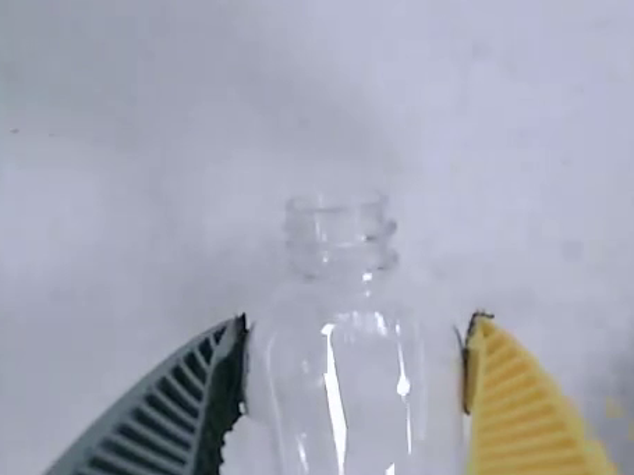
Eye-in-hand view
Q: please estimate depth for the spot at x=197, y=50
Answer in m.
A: approximately 0.166 m
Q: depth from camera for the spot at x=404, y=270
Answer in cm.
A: approximately 18.2 cm
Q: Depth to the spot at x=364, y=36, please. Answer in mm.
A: approximately 167 mm
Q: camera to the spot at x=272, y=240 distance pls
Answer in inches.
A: approximately 7.0 in
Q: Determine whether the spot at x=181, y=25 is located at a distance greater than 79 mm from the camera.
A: yep
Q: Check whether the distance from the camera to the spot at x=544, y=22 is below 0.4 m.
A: yep
